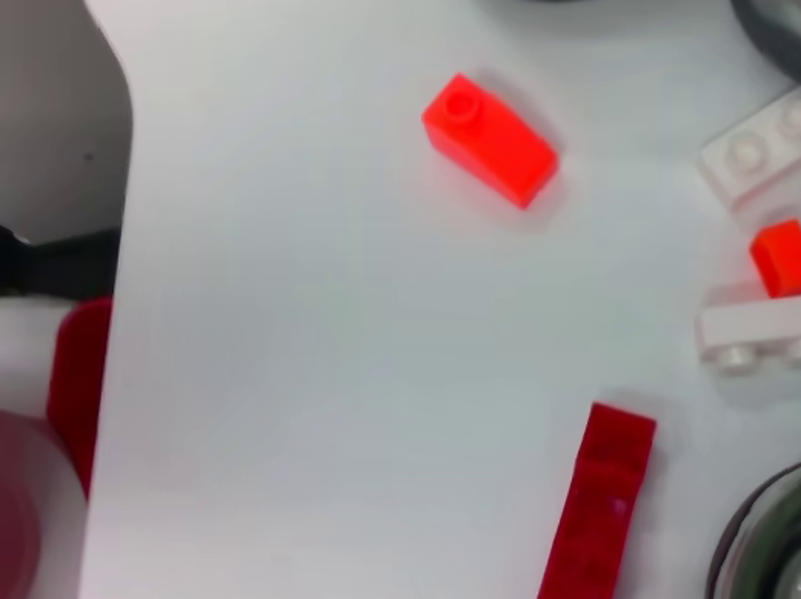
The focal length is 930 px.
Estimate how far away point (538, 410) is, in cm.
23.3
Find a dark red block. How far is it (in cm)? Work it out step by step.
Location: (597, 536)
Opposite edges: (563, 508), (630, 527)
Size in the image = √((630 − 563)² + (527 − 508)²) = 70 px
Real size ≈ 1.6 cm
Depth = focal length × real size ÷ size in the image = 930 × 1.6 ÷ 70 = 21.3 cm
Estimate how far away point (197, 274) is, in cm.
25.0
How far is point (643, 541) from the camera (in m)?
0.22
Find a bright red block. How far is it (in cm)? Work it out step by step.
Location: (492, 138)
Opposite edges: (435, 99), (545, 184)
Size in the image = √((545 − 435)² + (184 − 99)²) = 139 px
Real size ≈ 3.7 cm
Depth = focal length × real size ÷ size in the image = 930 × 3.7 ÷ 139 = 24.8 cm
